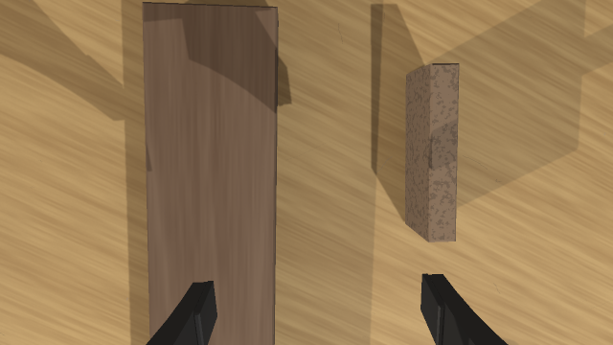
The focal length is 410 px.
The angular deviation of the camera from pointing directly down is 7°.
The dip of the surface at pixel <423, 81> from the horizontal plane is 90°.
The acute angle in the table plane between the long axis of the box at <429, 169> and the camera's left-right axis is 89°.
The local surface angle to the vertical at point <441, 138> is 90°.
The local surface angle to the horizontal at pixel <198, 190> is 0°.
